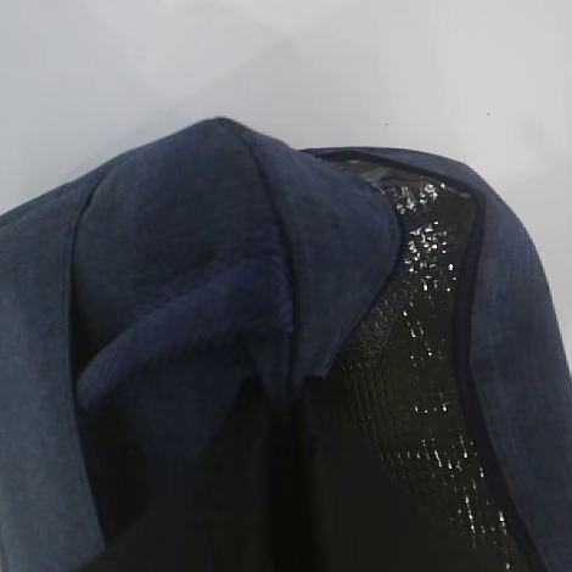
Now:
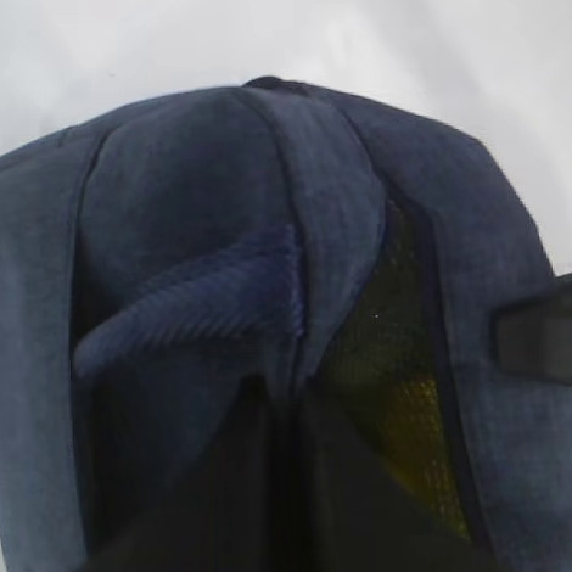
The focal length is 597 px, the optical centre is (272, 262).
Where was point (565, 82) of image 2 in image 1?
out of view
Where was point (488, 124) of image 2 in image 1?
out of view
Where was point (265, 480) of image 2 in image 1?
on the gripper
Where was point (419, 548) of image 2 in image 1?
on the gripper
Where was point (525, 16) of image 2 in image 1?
out of view
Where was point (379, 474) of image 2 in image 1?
on the gripper
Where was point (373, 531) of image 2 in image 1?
on the gripper
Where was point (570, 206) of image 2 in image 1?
out of view
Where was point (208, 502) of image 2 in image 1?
on the gripper
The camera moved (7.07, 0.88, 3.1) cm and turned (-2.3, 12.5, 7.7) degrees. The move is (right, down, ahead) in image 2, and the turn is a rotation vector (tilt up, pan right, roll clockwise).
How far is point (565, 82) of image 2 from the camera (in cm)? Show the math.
Same point in image 1: out of view, so can't triangulate
Estimated depth: about 61.3 cm
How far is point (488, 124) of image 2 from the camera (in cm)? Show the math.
Same point in image 1: out of view, so can't triangulate
Estimated depth: about 53.5 cm
